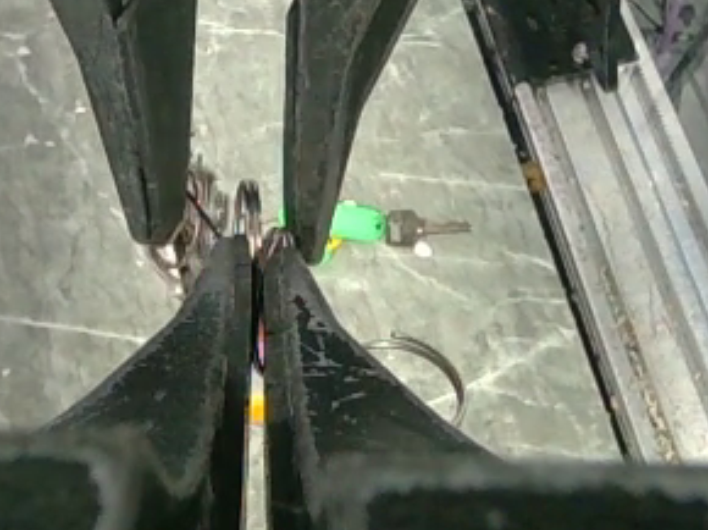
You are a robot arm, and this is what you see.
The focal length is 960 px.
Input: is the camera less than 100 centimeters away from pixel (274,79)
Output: Yes
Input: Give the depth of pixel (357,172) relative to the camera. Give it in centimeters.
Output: About 61.9 centimeters.
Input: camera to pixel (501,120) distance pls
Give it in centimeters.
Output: The depth is 61.9 centimeters.
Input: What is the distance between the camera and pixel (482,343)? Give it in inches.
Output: Somewhere near 22.6 inches.
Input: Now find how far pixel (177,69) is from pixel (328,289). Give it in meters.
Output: Somewhere around 0.437 meters.
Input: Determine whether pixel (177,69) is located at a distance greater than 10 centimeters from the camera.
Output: Yes
